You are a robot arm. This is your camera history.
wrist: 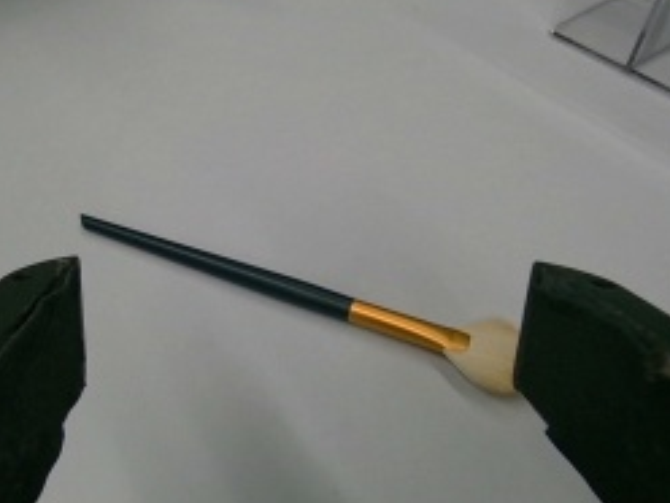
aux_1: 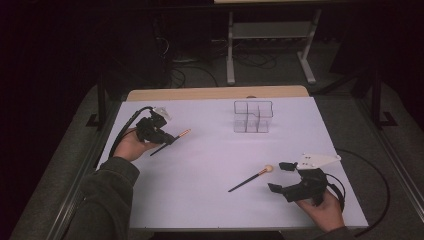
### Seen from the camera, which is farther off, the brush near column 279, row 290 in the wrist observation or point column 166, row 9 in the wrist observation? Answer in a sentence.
The more distant is point column 166, row 9 in the wrist observation.

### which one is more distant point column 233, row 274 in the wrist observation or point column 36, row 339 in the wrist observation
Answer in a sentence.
That would be point column 233, row 274 in the wrist observation.

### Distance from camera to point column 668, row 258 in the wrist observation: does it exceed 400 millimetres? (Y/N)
N.

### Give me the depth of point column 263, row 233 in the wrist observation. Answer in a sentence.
The depth is 212 millimetres.

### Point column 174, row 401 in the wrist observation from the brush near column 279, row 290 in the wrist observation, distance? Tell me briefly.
~48 millimetres

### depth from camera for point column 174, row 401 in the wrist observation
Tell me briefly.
Maybe 171 millimetres.

